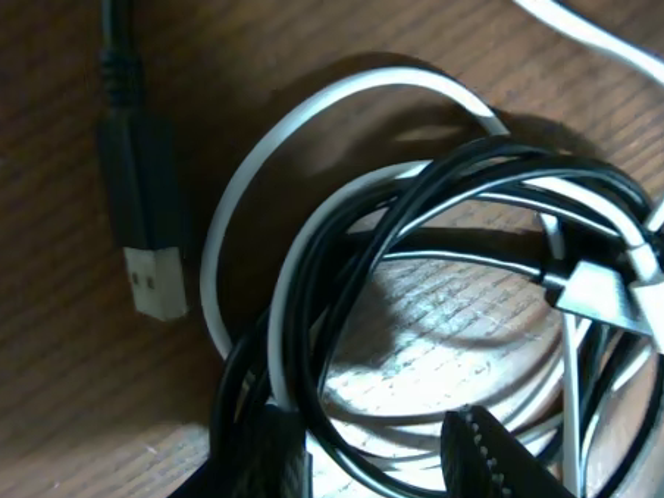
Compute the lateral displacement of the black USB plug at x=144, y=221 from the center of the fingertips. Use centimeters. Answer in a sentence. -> The left-right offset of the black USB plug at x=144, y=221 with respect to the end effector is 3.5 centimeters left.
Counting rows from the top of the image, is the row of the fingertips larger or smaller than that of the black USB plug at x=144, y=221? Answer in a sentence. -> The row number is larger for the fingertips.
